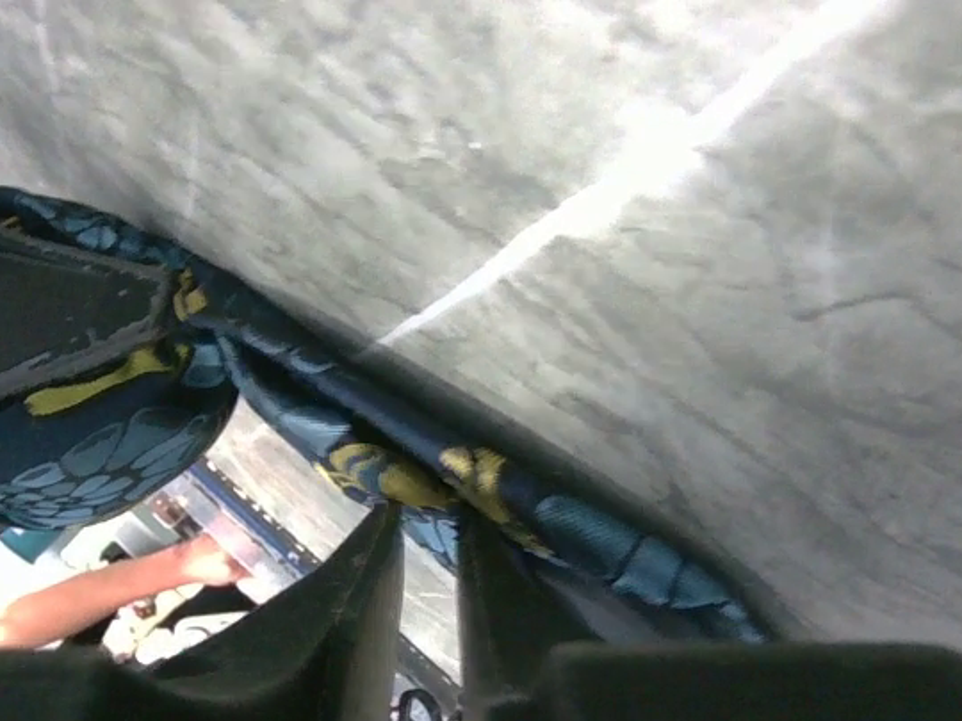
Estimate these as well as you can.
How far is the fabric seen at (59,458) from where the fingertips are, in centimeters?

7.5 centimetres

